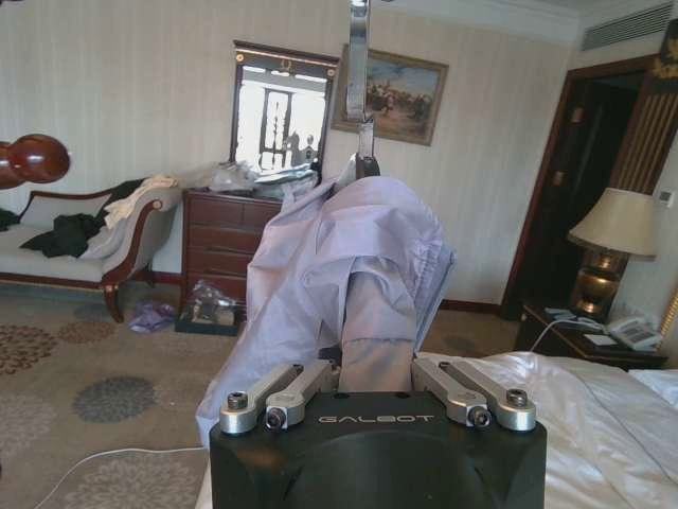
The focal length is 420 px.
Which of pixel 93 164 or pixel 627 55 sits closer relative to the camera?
pixel 627 55

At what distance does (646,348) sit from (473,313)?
1.815 m

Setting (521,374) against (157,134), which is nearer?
(521,374)

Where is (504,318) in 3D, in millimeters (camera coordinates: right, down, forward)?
(1498, 535, 3803)

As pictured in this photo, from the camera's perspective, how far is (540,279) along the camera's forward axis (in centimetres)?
363.3

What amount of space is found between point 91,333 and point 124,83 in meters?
1.786

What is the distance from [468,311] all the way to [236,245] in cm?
220.5

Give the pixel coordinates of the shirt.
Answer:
(350,266)

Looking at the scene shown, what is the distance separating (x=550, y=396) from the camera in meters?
1.520

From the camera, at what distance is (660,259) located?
2284 mm

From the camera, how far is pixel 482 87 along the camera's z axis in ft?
10.743

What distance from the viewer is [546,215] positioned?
11.487 ft

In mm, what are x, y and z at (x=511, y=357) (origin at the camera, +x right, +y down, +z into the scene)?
(725, 416, 1770)

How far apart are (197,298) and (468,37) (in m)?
2.801

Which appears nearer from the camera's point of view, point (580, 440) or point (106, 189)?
point (580, 440)

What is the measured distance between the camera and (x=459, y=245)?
3.654 m

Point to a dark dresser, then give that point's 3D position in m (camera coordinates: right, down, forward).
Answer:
(229,229), at (-0.779, -0.213, 2.923)

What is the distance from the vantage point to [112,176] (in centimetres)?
318.9

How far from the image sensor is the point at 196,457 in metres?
1.790

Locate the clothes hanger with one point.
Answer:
(358, 65)
